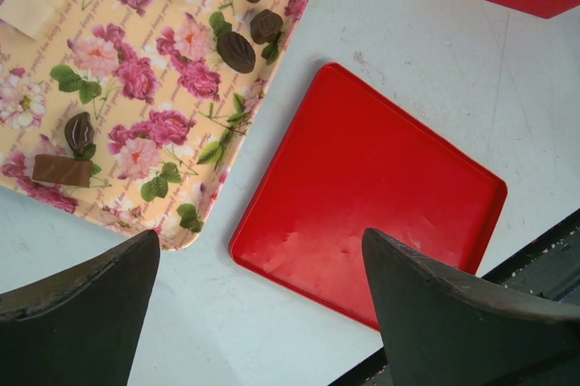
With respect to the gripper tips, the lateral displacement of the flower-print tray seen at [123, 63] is 108 millimetres to the left.
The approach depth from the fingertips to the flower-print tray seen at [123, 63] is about 170 millimetres.
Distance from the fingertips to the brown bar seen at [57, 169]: 183 millimetres.
